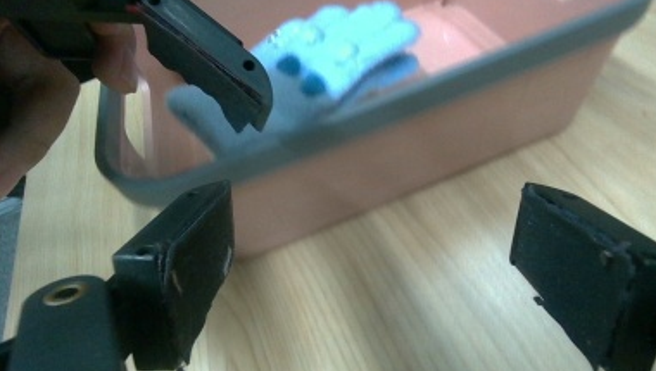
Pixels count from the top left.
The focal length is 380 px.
1. Give me the range from the camera to the surface at (26,251).
About 25.9 cm.
2. Please compare the surface at (33,202) and the surface at (223,308) and say which is nearer to the camera.
The surface at (223,308) is in front.
3. Which one's further back, the surface at (232,56) or the surface at (494,273)?
My answer is the surface at (494,273).
4. How distant is the surface at (223,308) from the surface at (33,202)?
19.1 cm
5. What distance is the surface at (570,111) from the camera at?
Roughly 21.3 cm.
6. I'm wondering how far the surface at (570,111) is from the surface at (504,9).
10.1 cm
